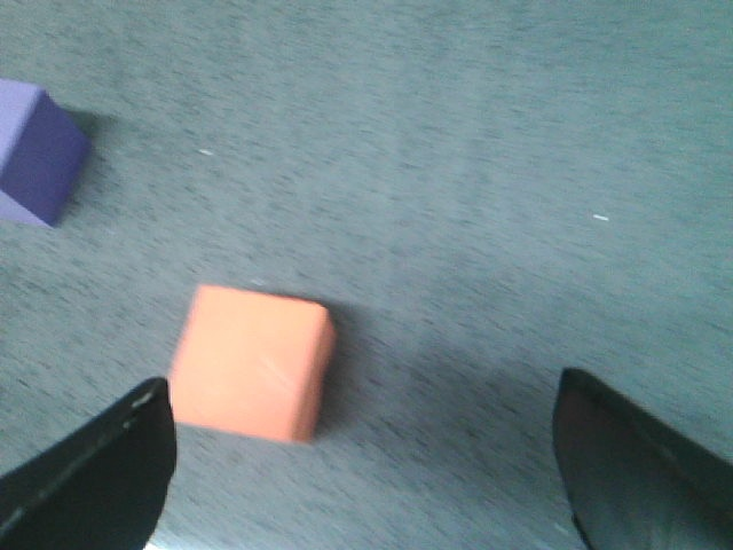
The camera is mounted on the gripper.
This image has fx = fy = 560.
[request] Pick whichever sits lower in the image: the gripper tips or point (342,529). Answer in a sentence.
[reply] Point (342,529) is lower in the image.
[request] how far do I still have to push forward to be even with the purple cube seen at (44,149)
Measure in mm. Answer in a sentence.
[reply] The approach-axis offset between the TCP and the purple cube seen at (44,149) is 216 mm.
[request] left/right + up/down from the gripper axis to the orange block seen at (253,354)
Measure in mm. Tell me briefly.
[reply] Move 53 mm to the left and 57 mm down.
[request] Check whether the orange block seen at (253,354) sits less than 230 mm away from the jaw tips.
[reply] Yes.
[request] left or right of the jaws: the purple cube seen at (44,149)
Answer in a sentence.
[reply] Relative to my fingers, the purple cube seen at (44,149) is on my left.
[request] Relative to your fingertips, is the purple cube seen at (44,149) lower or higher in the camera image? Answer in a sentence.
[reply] In the camera image, the purple cube seen at (44,149) appears higher than the fingertips.
